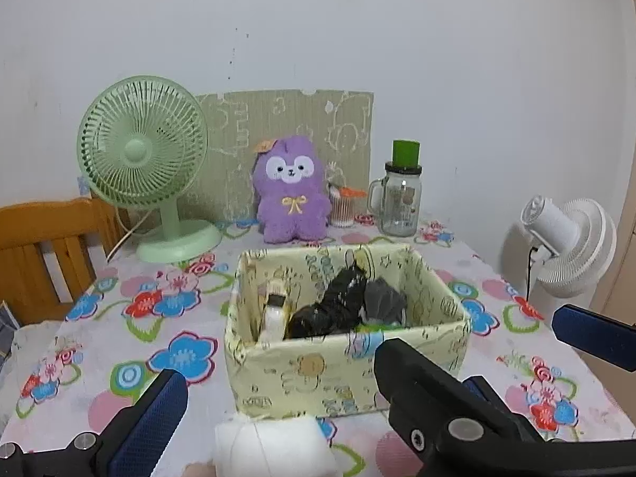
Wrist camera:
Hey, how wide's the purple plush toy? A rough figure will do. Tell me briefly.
13 cm wide.
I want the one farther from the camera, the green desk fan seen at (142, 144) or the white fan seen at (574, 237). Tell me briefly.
the white fan
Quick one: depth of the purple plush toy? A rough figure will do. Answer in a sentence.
The camera is 57 cm from the purple plush toy.
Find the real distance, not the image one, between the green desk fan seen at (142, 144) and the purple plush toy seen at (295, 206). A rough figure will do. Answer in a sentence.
It comes to 29 cm.
